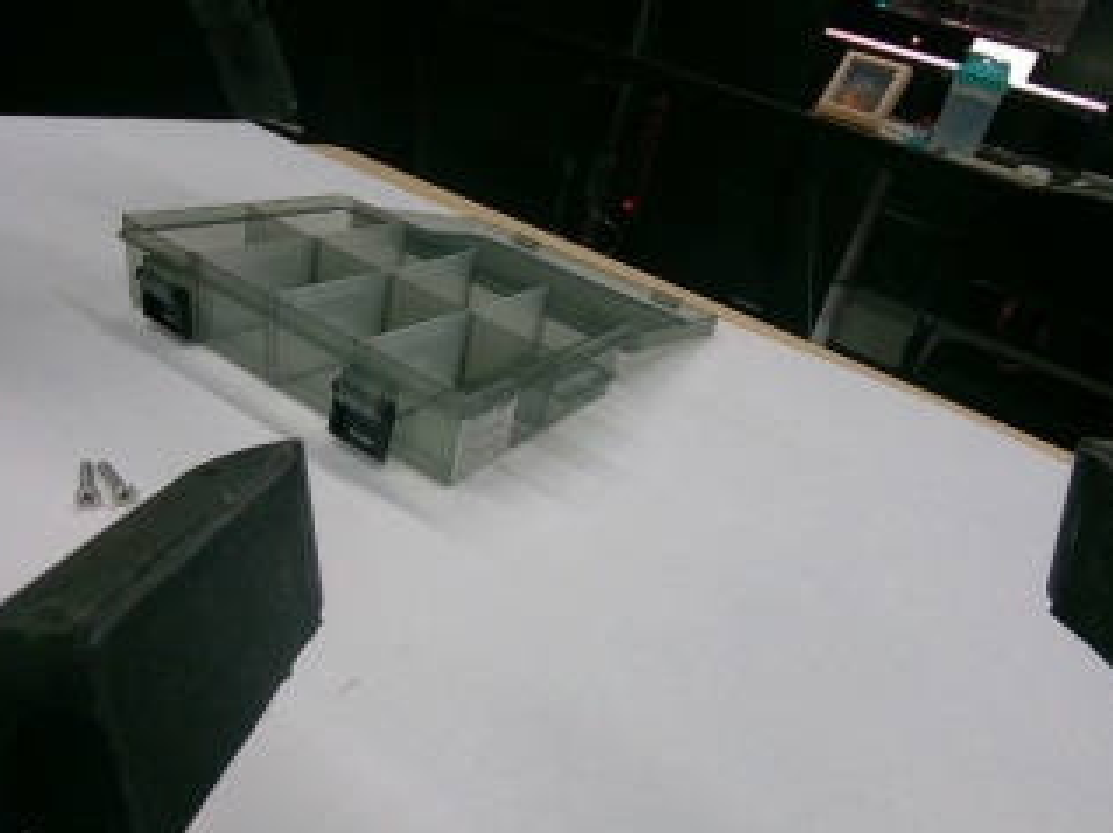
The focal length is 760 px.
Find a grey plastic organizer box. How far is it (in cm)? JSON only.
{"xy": [435, 330], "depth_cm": 31.6}
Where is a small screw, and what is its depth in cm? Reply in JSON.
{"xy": [120, 491], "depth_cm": 23.7}
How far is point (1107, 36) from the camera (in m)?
1.629
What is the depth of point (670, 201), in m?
2.070
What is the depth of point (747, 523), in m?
0.314
